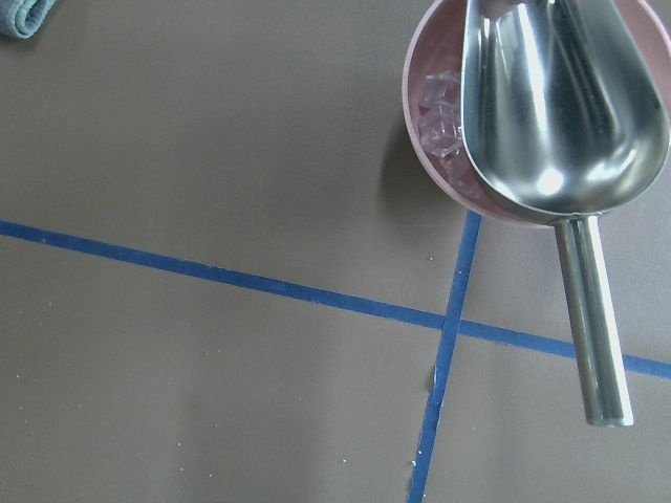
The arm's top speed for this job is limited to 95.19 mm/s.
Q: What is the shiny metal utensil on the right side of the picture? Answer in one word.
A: Scoop
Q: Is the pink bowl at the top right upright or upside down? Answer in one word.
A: Upright
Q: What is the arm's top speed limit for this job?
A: The arm's top speed limit is 95.19 mm/s.
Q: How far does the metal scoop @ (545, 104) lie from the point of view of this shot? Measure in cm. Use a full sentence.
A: The metal scoop @ (545, 104) sits 25.2 cm from the camera.
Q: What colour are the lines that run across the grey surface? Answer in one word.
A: Blue
